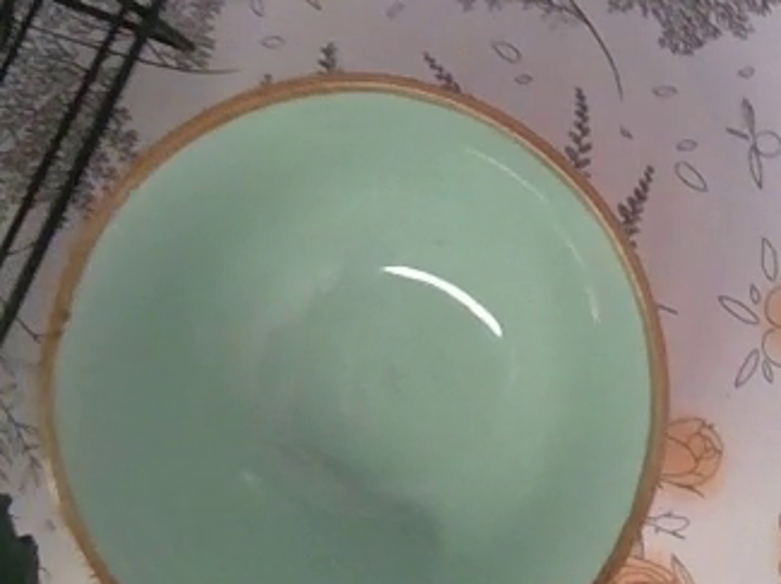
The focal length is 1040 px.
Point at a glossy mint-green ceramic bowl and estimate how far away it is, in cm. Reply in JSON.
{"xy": [354, 385], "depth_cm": 24.1}
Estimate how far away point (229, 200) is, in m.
0.215
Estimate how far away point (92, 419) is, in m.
0.204
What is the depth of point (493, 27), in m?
0.282
